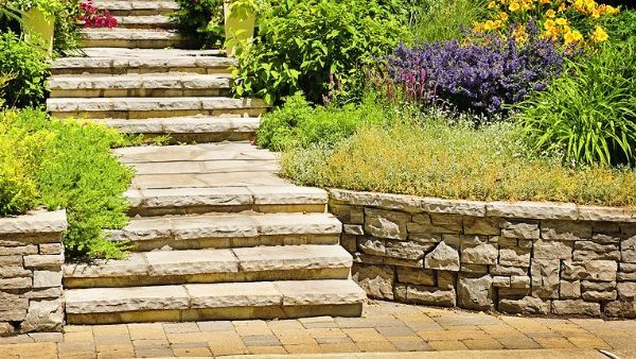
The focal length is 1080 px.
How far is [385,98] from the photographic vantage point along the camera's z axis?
8977 mm

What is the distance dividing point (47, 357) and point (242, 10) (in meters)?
5.14

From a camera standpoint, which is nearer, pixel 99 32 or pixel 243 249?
pixel 243 249

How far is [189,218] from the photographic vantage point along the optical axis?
7.20 meters

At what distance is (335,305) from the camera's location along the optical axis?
6.69 meters

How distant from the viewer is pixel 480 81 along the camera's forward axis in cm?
875

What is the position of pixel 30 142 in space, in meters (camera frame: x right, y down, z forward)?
(-1.72, -0.22, 6.46)

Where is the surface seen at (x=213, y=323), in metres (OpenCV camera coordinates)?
(-0.63, 0.86, 6.45)

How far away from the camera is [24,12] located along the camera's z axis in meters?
9.87

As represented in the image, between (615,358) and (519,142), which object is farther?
(519,142)

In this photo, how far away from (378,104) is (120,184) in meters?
2.58

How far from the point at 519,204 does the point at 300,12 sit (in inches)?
143

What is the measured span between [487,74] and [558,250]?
2.17 metres

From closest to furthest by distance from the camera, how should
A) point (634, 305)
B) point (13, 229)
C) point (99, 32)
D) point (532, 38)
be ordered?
point (13, 229) < point (634, 305) < point (532, 38) < point (99, 32)

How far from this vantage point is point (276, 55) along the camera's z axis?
9844mm

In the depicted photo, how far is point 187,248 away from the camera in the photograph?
700 centimetres

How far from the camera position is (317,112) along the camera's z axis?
907cm

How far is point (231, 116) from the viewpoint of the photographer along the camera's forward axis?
9.76m

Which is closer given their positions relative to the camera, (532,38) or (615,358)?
(615,358)

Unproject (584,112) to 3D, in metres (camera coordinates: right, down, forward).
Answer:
(1.92, -0.49, 7.78)

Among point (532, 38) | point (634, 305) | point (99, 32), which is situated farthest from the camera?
point (99, 32)

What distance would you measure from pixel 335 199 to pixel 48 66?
373cm

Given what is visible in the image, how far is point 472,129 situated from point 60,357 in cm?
398
